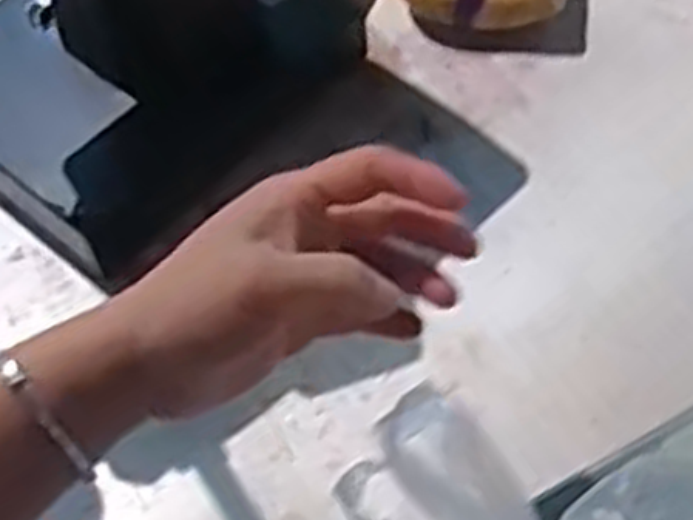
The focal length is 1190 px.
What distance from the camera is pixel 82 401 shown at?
1.446 ft

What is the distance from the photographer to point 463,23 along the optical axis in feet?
2.84

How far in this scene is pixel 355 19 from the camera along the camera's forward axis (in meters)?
0.89

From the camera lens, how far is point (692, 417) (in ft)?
1.85

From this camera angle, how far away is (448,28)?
87.1 cm

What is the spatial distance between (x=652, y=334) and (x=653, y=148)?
13.5cm

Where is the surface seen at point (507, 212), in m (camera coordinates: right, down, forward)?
(0.110, -0.033, 0.812)

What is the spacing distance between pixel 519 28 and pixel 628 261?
19.8 centimetres

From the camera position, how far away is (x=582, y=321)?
0.78 m

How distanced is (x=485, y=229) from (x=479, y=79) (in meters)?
0.13

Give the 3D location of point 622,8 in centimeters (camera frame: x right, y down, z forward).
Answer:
(21.4, -19.5, 89.9)

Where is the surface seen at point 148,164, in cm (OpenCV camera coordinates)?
(-13.0, -6.5, 81.1)

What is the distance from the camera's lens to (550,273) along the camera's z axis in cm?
78.9

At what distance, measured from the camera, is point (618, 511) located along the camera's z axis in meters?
0.45

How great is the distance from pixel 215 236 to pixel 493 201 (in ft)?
1.29

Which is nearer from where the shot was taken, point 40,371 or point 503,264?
point 40,371

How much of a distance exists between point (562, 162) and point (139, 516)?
360mm

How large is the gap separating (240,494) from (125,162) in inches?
9.14

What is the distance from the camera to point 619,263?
790mm
